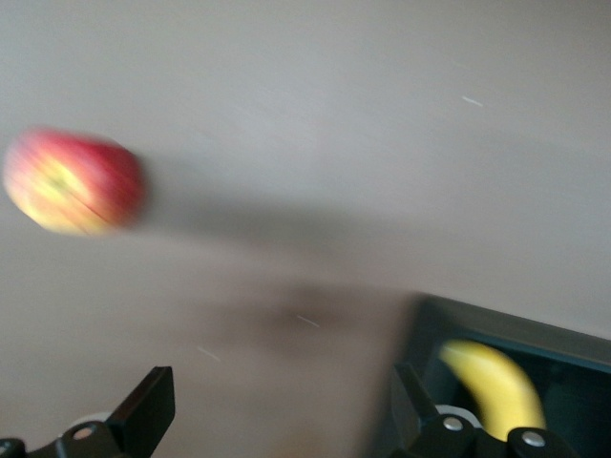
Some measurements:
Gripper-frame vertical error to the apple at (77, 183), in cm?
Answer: up: 8.7 centimetres
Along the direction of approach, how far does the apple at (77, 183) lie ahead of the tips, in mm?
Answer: 75 millimetres
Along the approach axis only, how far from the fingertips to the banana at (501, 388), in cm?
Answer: 10.6 centimetres
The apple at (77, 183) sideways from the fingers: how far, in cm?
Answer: left: 13.5 centimetres
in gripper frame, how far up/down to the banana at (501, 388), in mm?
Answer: down: 64 millimetres
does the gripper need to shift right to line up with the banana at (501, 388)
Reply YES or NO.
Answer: YES
